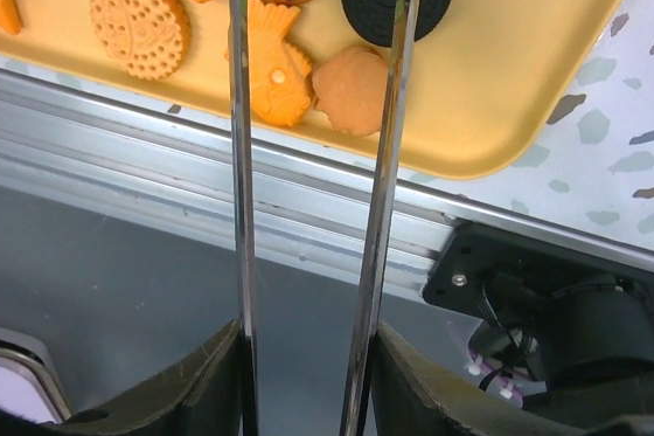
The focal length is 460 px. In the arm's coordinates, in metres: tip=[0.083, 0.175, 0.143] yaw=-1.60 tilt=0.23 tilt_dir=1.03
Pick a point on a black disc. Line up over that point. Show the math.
Black disc: at (368, 6)
Spot straight below the gripper: (358, 144)
Error right in the picture ≈ 0.000 m
Error up in the picture ≈ 0.066 m
Picture right, in the arm's axes = (cos(yaw), sin(yaw)) = (cos(-1.60), sin(-1.60)) = (-0.029, -1.000)
Picture up, in the arm's axes = (-sin(yaw), cos(yaw)) = (1.000, -0.029)
Move = error right × picture right + error up × picture up = 0.000 × (-0.029, -1.000) + 0.066 × (1.000, -0.029) = (0.066, -0.002) m
Goal = tip + move = (0.083, 0.175) + (0.066, -0.002) = (0.149, 0.173) m
Length of the move = √(0.066² + (-0.002)²) = 0.066 m
Lined up before the move (within 0.02 m)? 0.066 ≥ 0.02, so no
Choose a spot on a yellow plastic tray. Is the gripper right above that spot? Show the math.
Yellow plastic tray: at (493, 70)
Spot straight below the gripper: (358, 144)
Error right in the picture ≈ 0.058 m
Error up in the picture ≈ 0.040 m
Picture right, in the arm's axes = (cos(yaw), sin(yaw)) = (cos(-1.60), sin(-1.60)) = (-0.029, -1.000)
Picture up, in the arm's axes = (-sin(yaw), cos(yaw)) = (1.000, -0.029)
Move = error right × picture right + error up × picture up = 0.058 × (-0.029, -1.000) + 0.040 × (1.000, -0.029) = (0.038, -0.059) m
Goal = tip + move = (0.083, 0.175) + (0.038, -0.059) = (0.121, 0.116) m
Length of the move = √(0.038² + (-0.059)²) = 0.070 m
Lined up (within 0.02 m)? 0.070 ≥ 0.02, so no
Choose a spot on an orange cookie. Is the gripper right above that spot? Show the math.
Orange cookie: at (143, 28)
Spot straight below the gripper: (358, 144)
Error right in the picture ≈ -0.107 m
Error up in the picture ≈ 0.051 m
Picture right, in the arm's axes = (cos(yaw), sin(yaw)) = (cos(-1.60), sin(-1.60)) = (-0.029, -1.000)
Picture up, in the arm's axes = (-sin(yaw), cos(yaw)) = (1.000, -0.029)
Move = error right × picture right + error up × picture up = -0.107 × (-0.029, -1.000) + 0.051 × (1.000, -0.029) = (0.054, 0.106) m
Goal = tip + move = (0.083, 0.175) + (0.054, 0.106) = (0.137, 0.281) m
Length of the move = √(0.054² + 0.106²) = 0.119 m
Lined up (within 0.02 m)? 0.119 ≥ 0.02, so no
